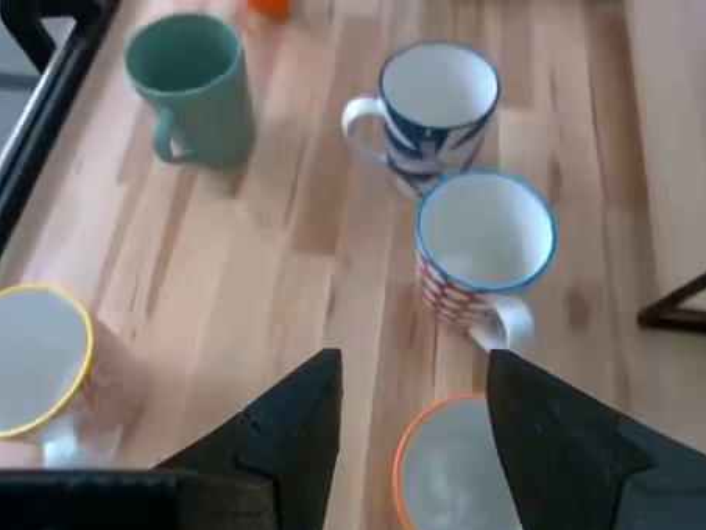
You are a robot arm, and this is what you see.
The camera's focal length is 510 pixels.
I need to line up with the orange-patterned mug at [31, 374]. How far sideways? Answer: left 19.8 centimetres
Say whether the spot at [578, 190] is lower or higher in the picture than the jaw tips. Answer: higher
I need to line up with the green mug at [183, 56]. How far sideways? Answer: left 17.2 centimetres
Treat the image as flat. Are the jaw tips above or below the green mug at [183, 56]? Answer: below
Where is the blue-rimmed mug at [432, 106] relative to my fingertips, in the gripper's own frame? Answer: right 2.8 centimetres, up 5.2 centimetres and forward 27.7 centimetres
